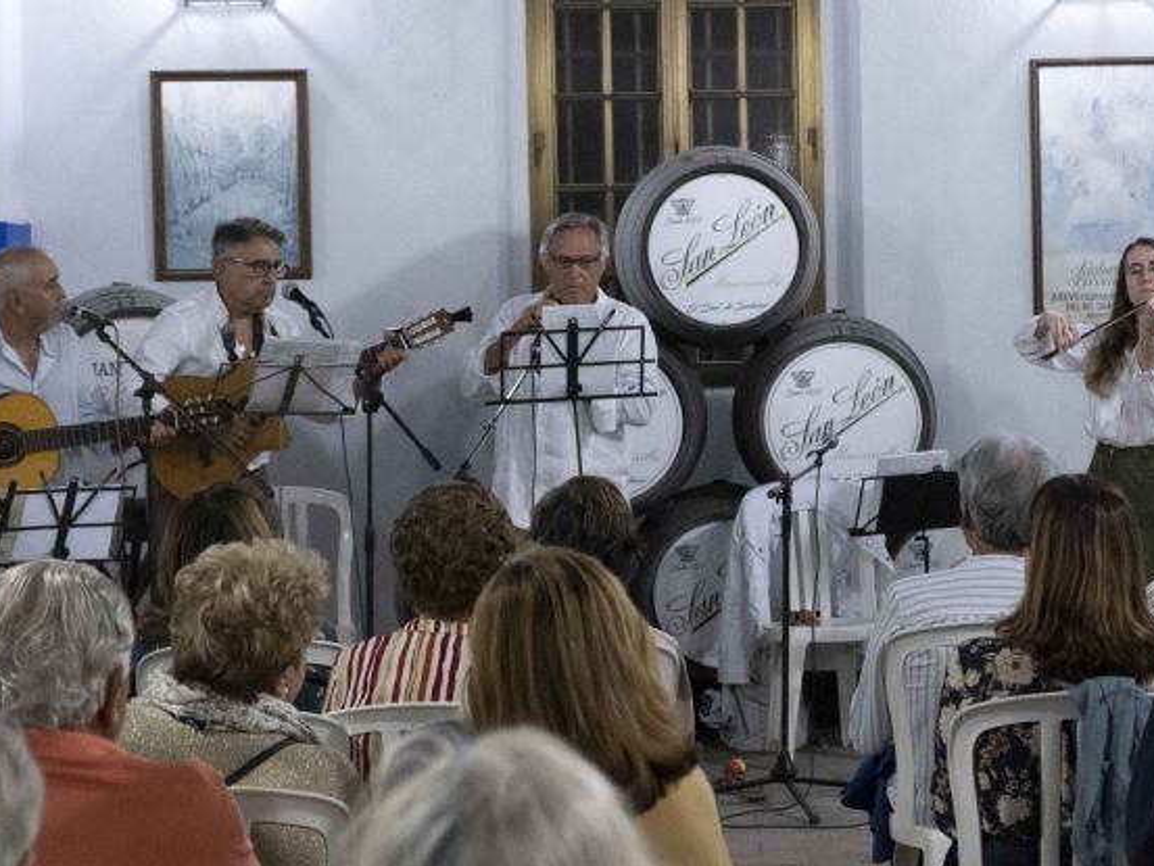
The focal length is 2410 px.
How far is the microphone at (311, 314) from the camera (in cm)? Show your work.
Edge pixels: (286, 285), (333, 337)
Actual size parallel to the image plane ~ 22.2 cm
Size in the image = sqrt((333 - 286)**2 + (337 - 285)**2) = 70 px
Depth = focal length * actual size / size in the image = 2410 * 22.2 / 70 = 764.3 cm
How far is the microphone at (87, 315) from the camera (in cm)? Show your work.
Edge pixels: (64, 303), (111, 325)
Actual size parallel to the image plane ~ 15.2 cm
Size in the image = sqrt((111 - 64)**2 + (325 - 303)**2) = 52 px
Depth = focal length * actual size / size in the image = 2410 * 15.2 / 52 = 704.5 cm
